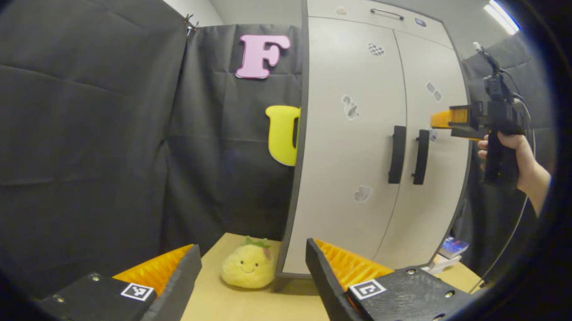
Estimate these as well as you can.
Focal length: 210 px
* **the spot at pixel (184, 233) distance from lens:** 115 centimeters
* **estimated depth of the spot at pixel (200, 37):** 105 centimeters
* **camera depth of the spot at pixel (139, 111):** 79 centimeters
